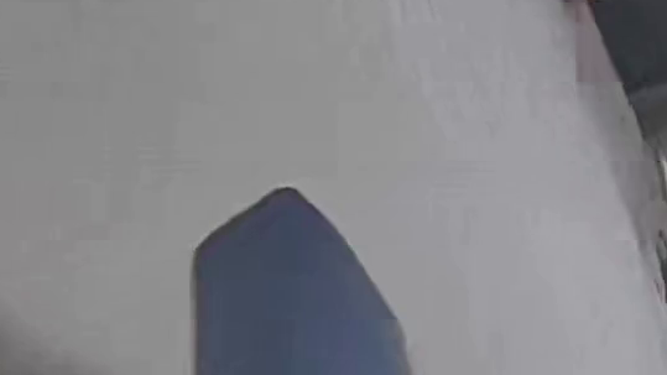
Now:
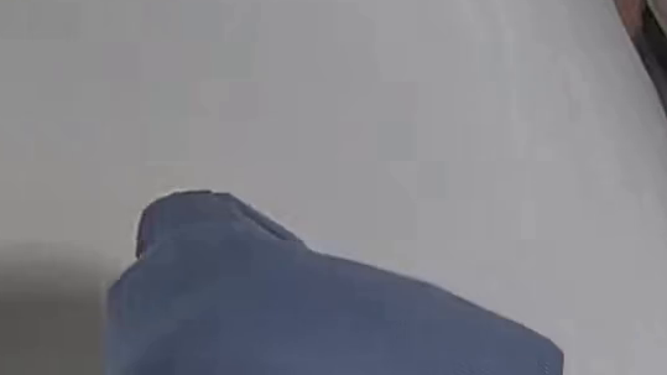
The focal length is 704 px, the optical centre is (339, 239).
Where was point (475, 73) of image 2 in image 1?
out of view
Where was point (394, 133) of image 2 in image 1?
out of view
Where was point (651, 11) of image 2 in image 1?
out of view
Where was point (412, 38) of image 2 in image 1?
out of view
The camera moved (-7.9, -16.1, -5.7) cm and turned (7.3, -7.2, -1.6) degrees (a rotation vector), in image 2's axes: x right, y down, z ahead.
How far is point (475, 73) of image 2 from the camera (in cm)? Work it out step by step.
In image 1: out of view, so can't triangulate
Estimated depth ~ 52.0 cm
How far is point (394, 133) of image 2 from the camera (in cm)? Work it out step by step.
In image 1: out of view, so can't triangulate
Estimated depth ~ 38.7 cm
